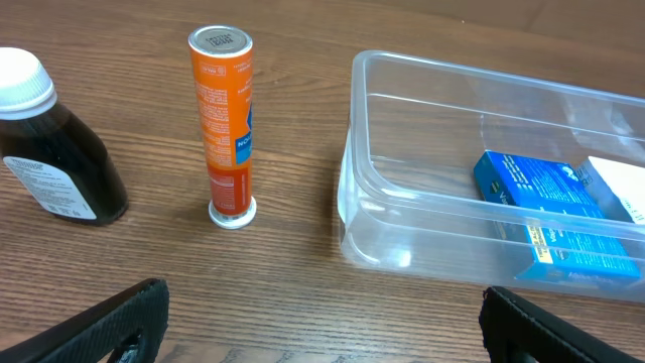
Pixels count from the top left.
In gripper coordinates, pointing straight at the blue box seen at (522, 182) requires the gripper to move down.
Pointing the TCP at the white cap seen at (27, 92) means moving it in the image up.
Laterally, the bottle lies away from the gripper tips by 14.1 cm left.
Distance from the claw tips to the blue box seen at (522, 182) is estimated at 23.7 cm.
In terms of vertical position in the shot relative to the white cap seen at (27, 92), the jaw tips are further down.
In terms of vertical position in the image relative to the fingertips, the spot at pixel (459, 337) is further down.
